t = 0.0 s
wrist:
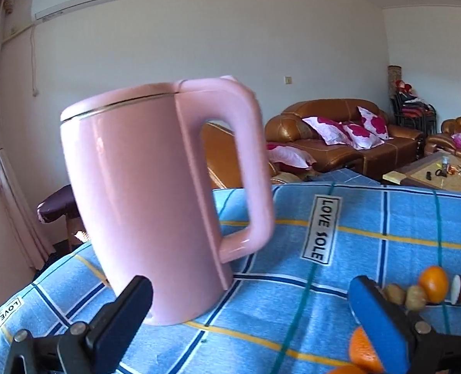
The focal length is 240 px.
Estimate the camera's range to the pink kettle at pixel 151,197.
0.169 metres

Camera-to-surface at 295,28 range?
2.292 metres

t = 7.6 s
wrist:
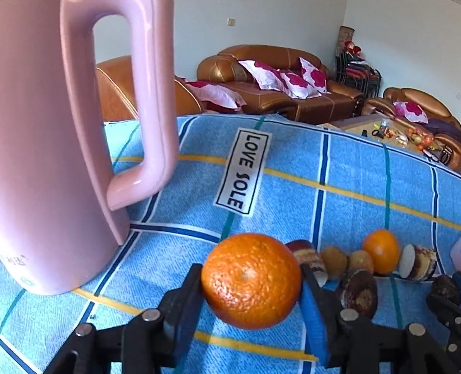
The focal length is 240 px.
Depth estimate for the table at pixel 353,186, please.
0.222 metres

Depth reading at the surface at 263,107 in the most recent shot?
1.702 metres

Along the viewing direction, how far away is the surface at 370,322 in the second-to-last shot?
0.070 metres

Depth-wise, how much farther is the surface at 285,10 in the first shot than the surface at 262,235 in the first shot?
1.965 metres

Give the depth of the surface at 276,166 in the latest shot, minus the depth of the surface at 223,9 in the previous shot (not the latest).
-1.680 metres

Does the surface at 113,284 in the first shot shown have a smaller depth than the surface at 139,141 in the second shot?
yes

